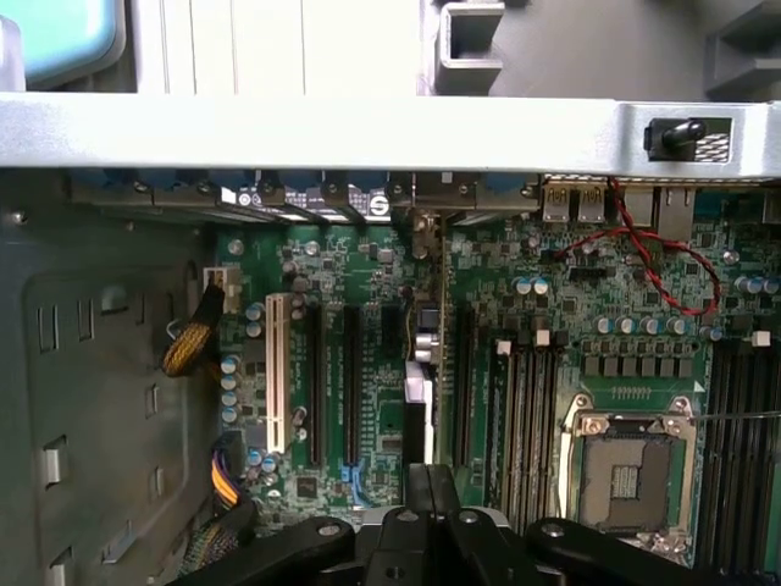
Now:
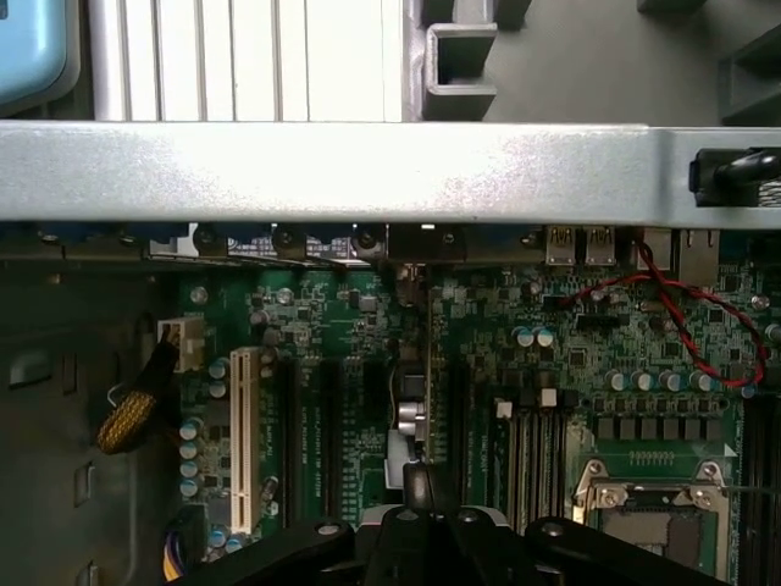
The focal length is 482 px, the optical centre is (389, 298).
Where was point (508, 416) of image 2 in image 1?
[507, 353]
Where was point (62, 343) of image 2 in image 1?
[134, 281]
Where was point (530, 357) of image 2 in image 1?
[527, 304]
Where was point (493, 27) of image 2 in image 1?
[501, 6]
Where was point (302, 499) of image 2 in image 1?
[326, 427]
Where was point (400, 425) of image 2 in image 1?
[417, 353]
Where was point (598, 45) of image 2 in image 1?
[596, 22]
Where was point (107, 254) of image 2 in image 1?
[188, 201]
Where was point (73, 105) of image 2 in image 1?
[117, 74]
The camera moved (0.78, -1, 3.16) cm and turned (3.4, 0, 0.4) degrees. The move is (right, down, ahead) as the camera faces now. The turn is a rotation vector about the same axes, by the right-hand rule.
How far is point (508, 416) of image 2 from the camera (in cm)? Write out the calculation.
Same point in image 1: (507, 353)
Lens distortion: small
Without the rotation = (507, 353) rotated by (-3.4, 0, -0.4) degrees = (508, 381)
Parallax in y = 381 - 416 = -35 px
Pixels from centre = 381 - 298 = 83 px
Depth = (focal length × move down - pixels from centre × move ahead) / parallax = (482 × (-1) - 83 × 3.16) / (-35) = (-482 - 262.28) / (-35) = -744.28 / (-35) = 21.3 cm
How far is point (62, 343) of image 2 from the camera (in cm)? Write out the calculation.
Same point in image 1: (134, 281)
Lens distortion: small
Without the rotation = (134, 281) rotated by (-3.4, 0, -0.4) degrees = (134, 311)
Parallax in x = 134 - 62 = 72 px
Pixels from centre = 134 - 389 = -255 px
Depth = (focal length × move right - pixels from centre × move ahead) / parallax = (482 × 0.78 - (-255) × 3.16) / 72 = (375.96 - (-805.8)) / 72 = 1181.76 / 72 = 16.4 cm
